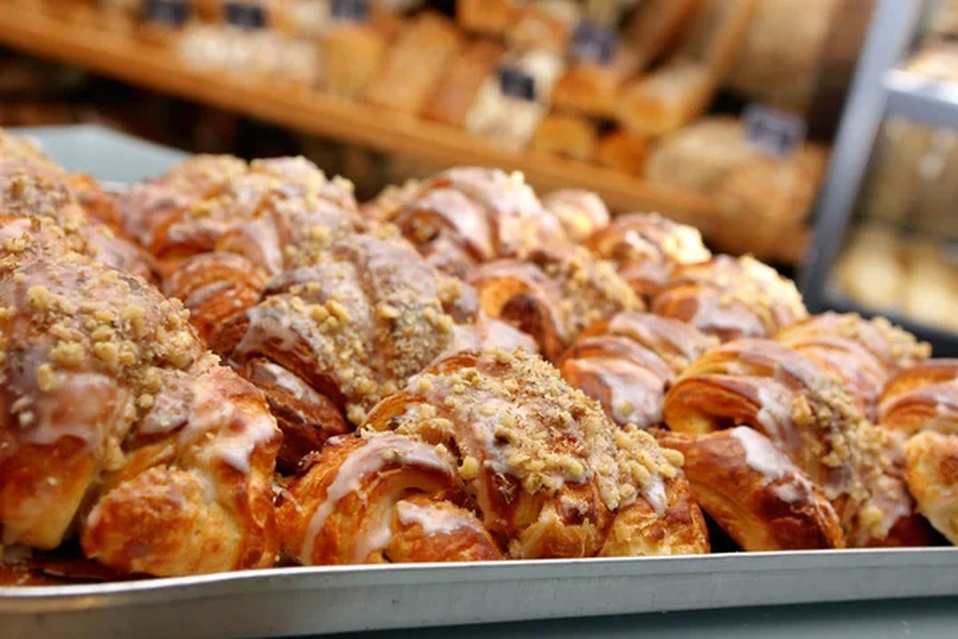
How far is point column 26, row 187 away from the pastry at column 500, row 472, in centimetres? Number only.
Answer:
23.3
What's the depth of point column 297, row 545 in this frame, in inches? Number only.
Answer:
20.5
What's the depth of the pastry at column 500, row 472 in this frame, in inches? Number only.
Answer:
20.6
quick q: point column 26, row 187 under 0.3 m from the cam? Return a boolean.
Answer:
False
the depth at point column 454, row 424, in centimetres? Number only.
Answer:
53.6
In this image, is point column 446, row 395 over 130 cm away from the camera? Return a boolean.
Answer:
False
